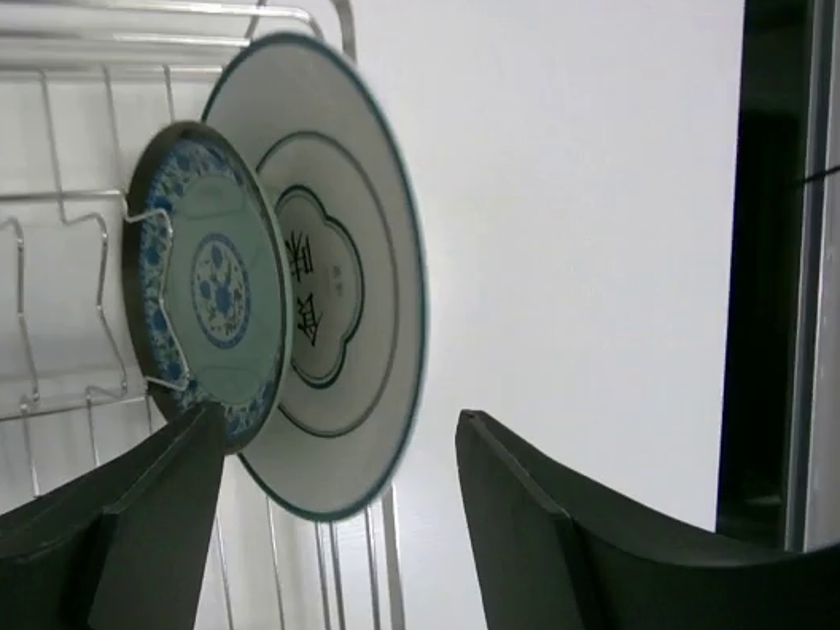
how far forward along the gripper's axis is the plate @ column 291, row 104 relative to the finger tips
6.0 inches
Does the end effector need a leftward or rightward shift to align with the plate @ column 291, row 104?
left
